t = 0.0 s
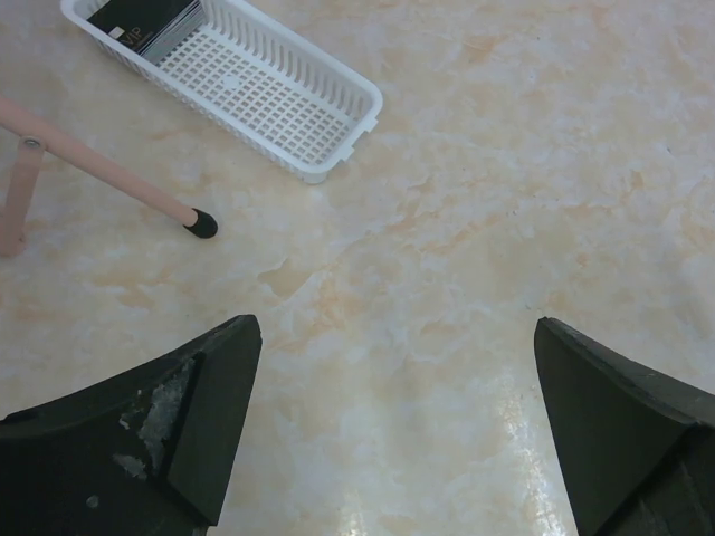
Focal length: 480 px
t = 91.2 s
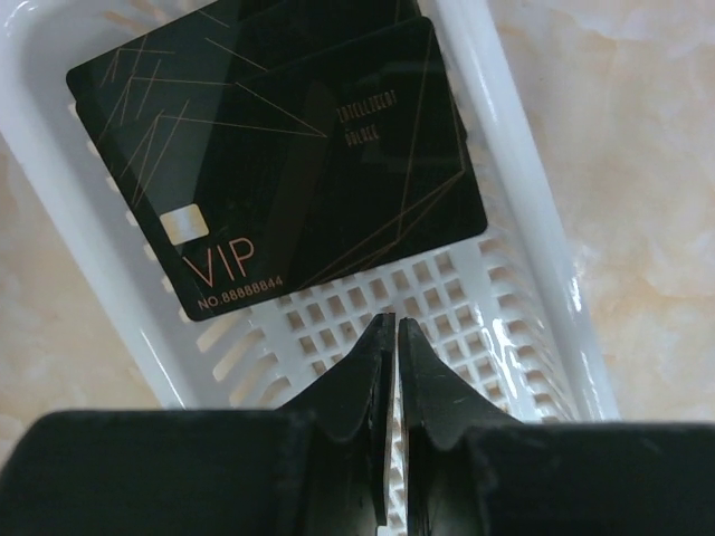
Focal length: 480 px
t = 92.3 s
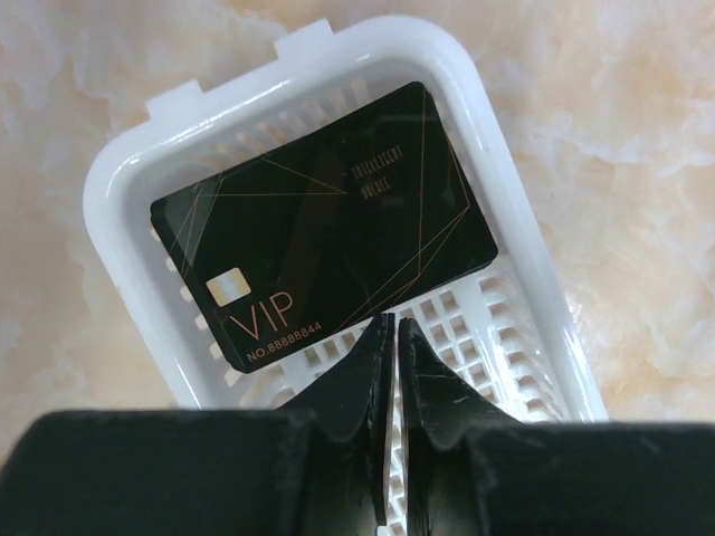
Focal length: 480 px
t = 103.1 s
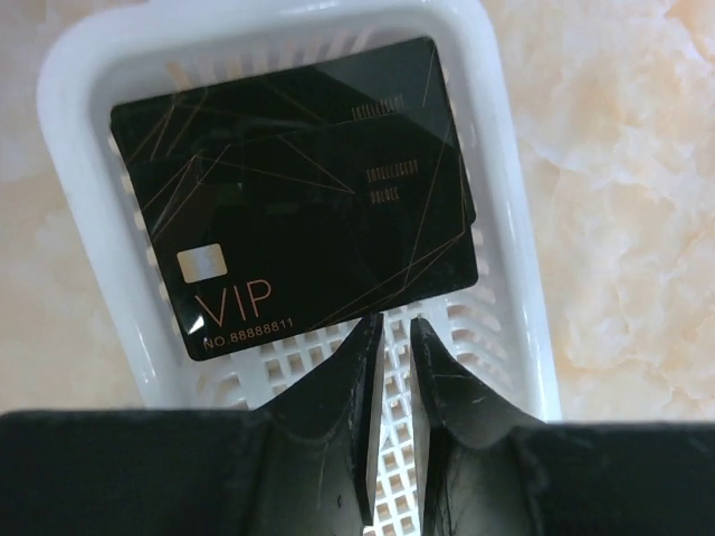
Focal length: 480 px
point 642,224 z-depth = 7.3 inches
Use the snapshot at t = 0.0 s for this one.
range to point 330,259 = 15.8 inches
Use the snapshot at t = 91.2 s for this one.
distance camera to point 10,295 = 6.7 inches
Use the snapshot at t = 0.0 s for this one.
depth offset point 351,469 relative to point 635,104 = -5.3 inches
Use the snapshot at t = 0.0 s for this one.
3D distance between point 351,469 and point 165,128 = 12.7 inches
